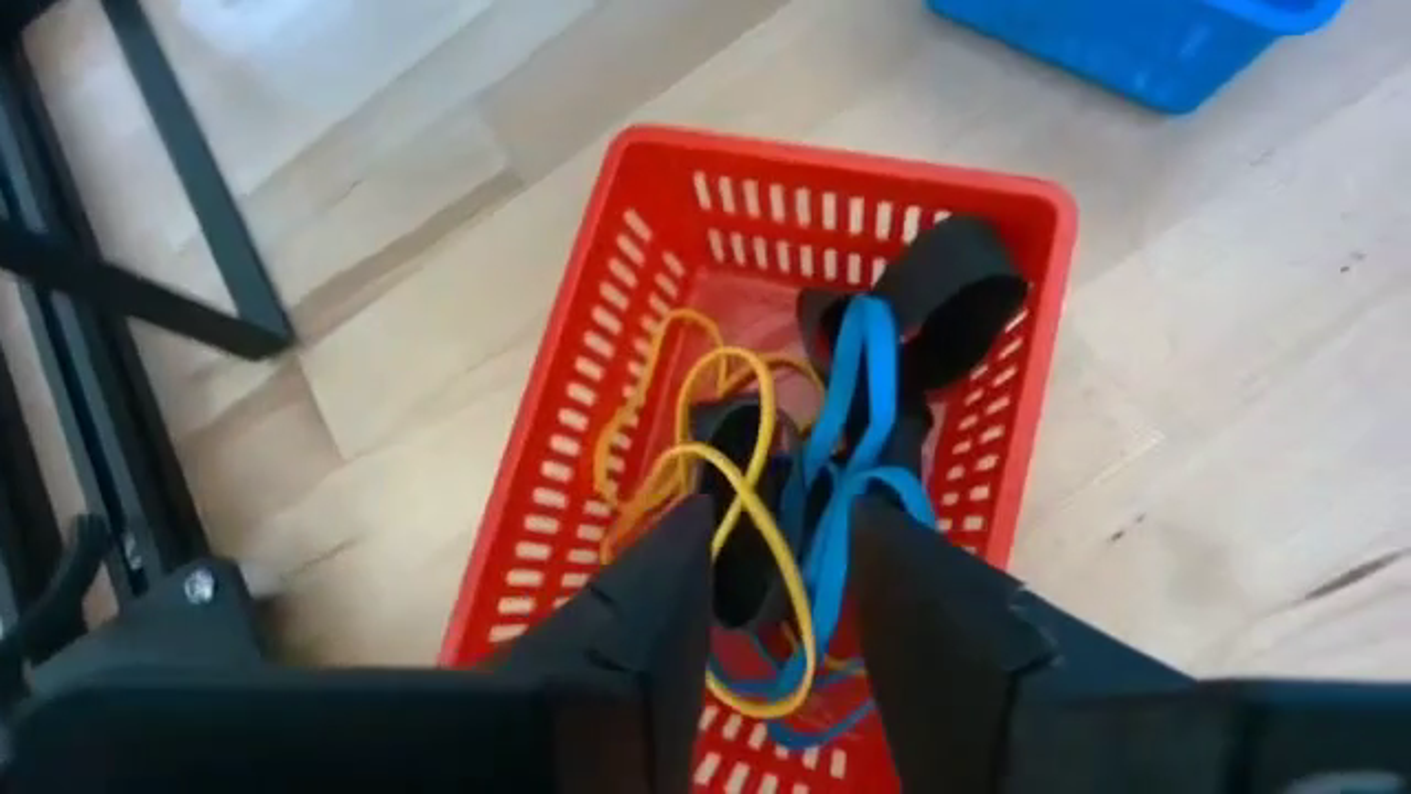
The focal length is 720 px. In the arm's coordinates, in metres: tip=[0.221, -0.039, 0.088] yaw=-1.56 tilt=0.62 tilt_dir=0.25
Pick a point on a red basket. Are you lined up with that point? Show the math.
Red basket: pixel (660, 331)
Going straight down, the gripper lands at: (802, 549)
Offset right in the picture ≈ -0.041 m
Offset up in the picture ≈ 0.066 m
Picture right, in the arm's axes = (cos(yaw), sin(yaw)) = (cos(-1.56), sin(-1.56)) = (0.011, -1.000)
Picture up, in the arm's axes = (-sin(yaw), cos(yaw)) = (1.000, 0.011)
Move = offset right × picture right + offset up × picture up = -0.041 × (0.011, -1.000) + 0.066 × (1.000, 0.011) = (0.066, 0.042) m
Goal = tip + move = (0.221, -0.039) + (0.066, 0.042) = (0.287, 0.003) m
Distance to move = √(0.066² + 0.042²) = 0.078 m
Lined up (within 0.02 m)? 0.078 ≥ 0.02, so no
